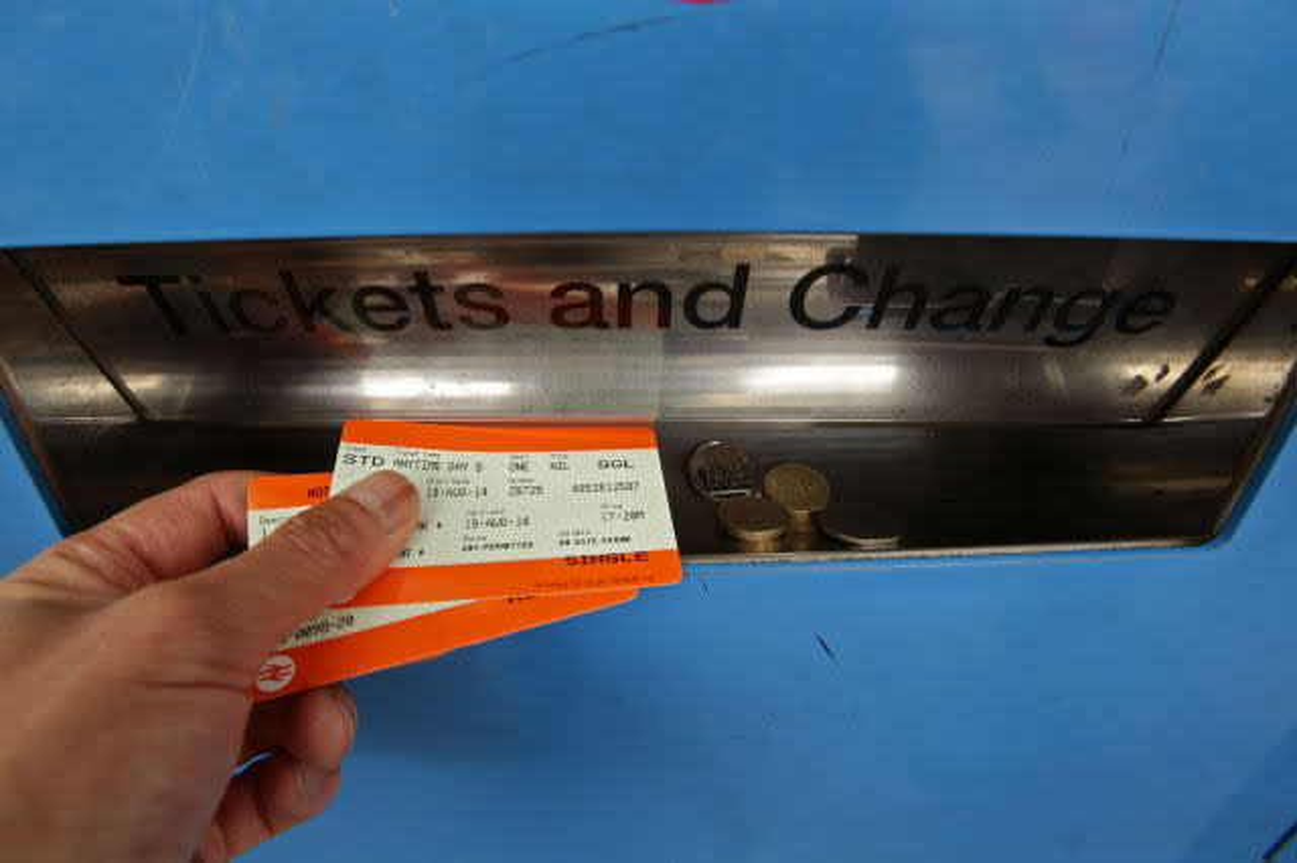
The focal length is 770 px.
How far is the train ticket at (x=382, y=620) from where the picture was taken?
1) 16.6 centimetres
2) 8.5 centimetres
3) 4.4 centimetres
1) 16.6 centimetres
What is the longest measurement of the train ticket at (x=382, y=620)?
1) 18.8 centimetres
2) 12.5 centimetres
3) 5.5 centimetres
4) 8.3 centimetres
4) 8.3 centimetres
